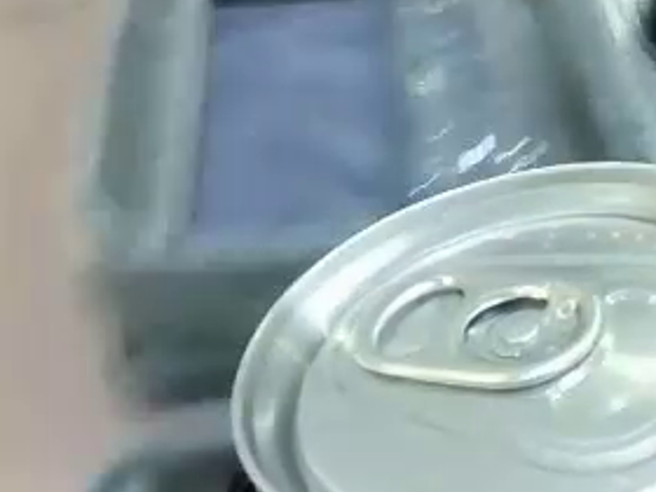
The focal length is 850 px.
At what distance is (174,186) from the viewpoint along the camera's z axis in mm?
414

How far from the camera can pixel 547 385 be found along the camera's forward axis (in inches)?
3.40

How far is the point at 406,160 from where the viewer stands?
1.385 ft

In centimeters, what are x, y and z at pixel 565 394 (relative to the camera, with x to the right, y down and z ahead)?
(2.5, 1.5, 8.5)

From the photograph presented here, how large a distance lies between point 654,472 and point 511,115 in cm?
37.7

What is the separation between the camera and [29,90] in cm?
48.9

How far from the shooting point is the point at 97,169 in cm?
31.4

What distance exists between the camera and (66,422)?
370 millimetres

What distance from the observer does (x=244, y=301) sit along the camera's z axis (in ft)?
0.989

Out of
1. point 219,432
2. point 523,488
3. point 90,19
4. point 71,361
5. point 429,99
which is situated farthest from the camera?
point 90,19

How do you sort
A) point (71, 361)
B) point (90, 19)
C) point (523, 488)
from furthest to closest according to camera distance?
point (90, 19)
point (71, 361)
point (523, 488)

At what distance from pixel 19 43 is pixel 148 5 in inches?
5.59

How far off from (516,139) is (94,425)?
248 mm

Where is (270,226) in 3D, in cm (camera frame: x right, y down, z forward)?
(-2.7, -1.0, 40.2)

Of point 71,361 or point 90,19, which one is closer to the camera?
point 71,361

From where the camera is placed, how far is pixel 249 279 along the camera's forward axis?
0.291m

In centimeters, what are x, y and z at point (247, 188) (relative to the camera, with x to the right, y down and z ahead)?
(-4.0, -2.8, 41.7)

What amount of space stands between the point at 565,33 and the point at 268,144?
0.519ft

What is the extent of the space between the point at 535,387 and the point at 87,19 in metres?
0.495

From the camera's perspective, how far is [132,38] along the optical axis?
15.24 inches

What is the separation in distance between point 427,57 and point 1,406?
0.947 feet

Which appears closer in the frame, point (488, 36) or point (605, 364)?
point (605, 364)

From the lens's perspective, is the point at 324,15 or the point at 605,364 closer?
the point at 605,364
